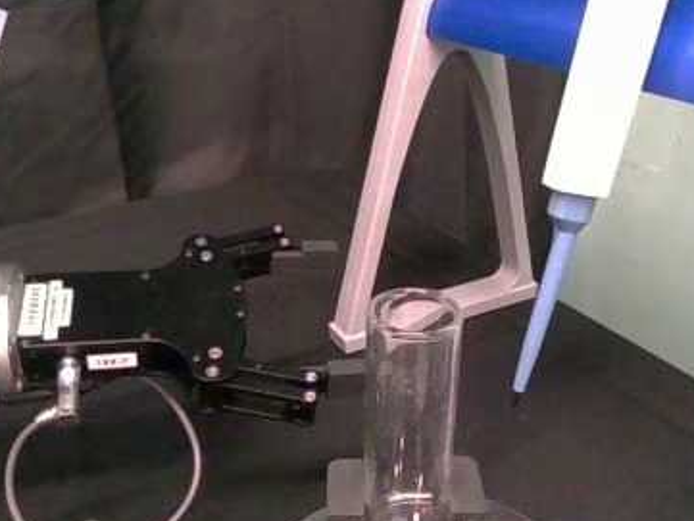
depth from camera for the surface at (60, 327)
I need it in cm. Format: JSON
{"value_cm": 32.1}
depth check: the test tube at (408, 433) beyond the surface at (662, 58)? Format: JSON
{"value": false}
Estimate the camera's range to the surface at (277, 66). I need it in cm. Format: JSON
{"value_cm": 77.6}
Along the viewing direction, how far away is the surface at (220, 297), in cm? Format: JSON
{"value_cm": 34.8}
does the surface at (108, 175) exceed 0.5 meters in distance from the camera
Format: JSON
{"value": true}
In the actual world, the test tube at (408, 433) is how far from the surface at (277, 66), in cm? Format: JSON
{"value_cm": 68.4}
